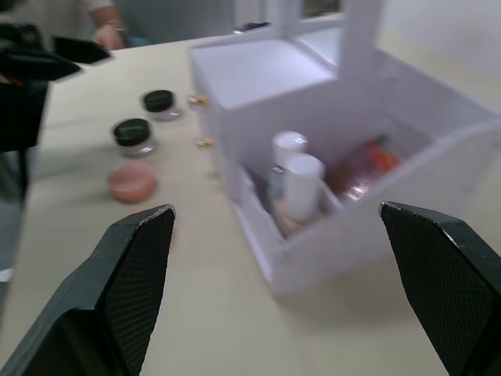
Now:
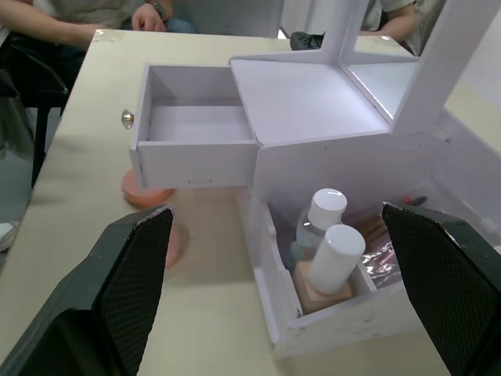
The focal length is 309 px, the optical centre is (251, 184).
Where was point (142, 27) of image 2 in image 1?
[104, 47]
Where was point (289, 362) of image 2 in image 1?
[285, 296]
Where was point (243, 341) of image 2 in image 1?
[242, 287]
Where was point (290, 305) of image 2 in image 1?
[273, 238]
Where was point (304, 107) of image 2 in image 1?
[259, 74]
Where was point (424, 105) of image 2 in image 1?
[359, 47]
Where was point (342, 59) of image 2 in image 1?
[289, 30]
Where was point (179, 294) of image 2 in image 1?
[178, 260]
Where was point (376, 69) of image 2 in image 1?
[323, 34]
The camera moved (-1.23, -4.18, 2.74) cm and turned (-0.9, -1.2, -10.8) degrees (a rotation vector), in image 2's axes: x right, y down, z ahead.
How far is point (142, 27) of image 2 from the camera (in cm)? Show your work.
Same point in image 1: (104, 47)
Lens distortion: small
Without the rotation = (104, 47) rotated by (0.9, 1.2, 10.8) degrees = (139, 18)
Disparity in y = 18 − 27 = -9 px, too small to triangulate
Depth by eye ≈ 81.7 cm
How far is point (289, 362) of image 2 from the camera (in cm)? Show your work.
Same point in image 1: (285, 296)
Lens distortion: small
Without the rotation = (285, 296) rotated by (0.9, 1.2, 10.8) degrees = (270, 296)
Disparity in y = 296 − 362 = -66 px
Pixels from centre = 296 − 184 = 112 px
Depth = (focal length × move down − pixels from centre × move ahead) ÷ disparity = (309 × (-4.18) − 112 × 2.74) ÷ (-66) = (-1291.62 − 306.88) ÷ (-66) = -1598.5 ÷ (-66) = 24.2 cm
